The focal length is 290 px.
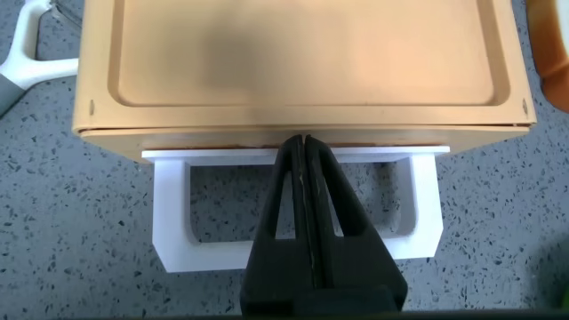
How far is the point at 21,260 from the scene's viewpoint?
0.533ft

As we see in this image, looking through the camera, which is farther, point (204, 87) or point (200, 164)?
point (200, 164)

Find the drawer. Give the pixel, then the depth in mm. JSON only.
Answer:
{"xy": [240, 138], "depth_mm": 118}

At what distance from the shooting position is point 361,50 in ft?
0.416

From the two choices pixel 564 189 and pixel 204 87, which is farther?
pixel 564 189

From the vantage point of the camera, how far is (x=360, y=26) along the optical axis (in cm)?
12.9

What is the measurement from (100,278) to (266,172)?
0.378 feet

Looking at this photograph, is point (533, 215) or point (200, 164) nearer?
point (200, 164)

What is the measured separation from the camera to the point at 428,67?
12.8cm

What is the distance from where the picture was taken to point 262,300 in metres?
0.067

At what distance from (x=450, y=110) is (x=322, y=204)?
7.6cm

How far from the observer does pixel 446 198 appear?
195mm

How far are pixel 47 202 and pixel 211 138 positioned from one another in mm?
128

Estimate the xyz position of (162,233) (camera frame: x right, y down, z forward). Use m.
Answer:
(-0.054, 0.034, 0.132)

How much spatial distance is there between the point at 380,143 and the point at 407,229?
0.050 metres

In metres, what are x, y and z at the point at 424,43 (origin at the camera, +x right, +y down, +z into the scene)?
(0.067, -0.053, 0.131)

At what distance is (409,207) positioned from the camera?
0.153 meters

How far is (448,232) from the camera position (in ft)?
0.626
